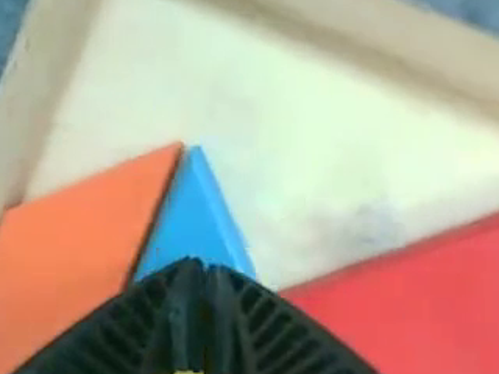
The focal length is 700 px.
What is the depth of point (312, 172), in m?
0.127
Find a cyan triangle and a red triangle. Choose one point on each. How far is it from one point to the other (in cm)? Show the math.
Cyan triangle: pixel (194, 225), depth ≈ 12.2 cm
Red triangle: pixel (468, 318), depth ≈ 12.1 cm
Offset across the image ≈ 5.0 cm
Depth offset = 12.2 - 12.1 = 0.1 cm
Straight-line distance = √(offset across the image² + depth offset²) = √(5.0² + 0.1²) = 5.0 cm
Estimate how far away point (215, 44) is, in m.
0.127
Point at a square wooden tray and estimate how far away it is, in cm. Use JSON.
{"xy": [173, 27], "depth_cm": 12.7}
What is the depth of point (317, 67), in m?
0.125
